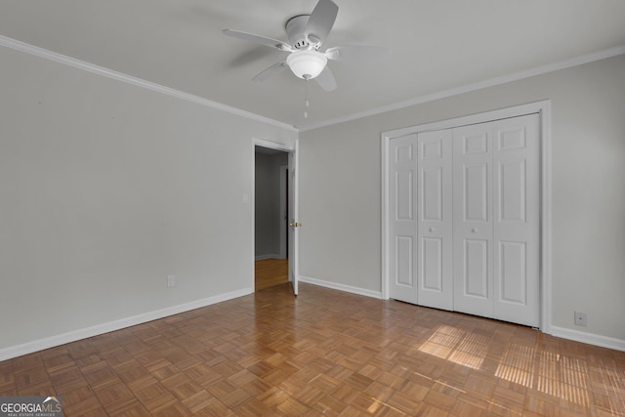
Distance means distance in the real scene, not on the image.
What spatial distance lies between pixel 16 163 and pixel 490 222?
4.24 meters

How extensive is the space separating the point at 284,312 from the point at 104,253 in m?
1.87

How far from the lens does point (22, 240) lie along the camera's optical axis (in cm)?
238

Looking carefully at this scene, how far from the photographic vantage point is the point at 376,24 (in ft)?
6.90

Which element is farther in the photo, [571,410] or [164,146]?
[164,146]

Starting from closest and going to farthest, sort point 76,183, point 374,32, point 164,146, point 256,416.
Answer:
point 256,416 → point 374,32 → point 76,183 → point 164,146

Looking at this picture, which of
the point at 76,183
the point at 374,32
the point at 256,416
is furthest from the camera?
the point at 76,183

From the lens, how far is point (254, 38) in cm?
189

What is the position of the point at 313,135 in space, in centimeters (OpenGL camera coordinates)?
(2, 112, -461)

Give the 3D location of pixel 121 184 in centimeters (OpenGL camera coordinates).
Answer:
(-185, 24, -292)

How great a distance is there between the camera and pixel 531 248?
9.40 feet

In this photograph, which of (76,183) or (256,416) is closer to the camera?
(256,416)

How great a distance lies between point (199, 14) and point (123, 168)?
170 centimetres

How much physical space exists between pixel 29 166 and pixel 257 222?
462 centimetres

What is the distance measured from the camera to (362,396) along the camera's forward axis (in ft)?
6.10

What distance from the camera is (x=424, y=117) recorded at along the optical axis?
3.50m

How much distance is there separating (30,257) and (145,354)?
120cm

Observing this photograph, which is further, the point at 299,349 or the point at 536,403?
the point at 299,349

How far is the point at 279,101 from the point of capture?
3.59m

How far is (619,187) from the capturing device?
8.04ft

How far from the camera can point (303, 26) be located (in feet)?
6.64

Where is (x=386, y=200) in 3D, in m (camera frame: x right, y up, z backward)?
(0.93, 0.10, -3.81)

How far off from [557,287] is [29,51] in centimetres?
488
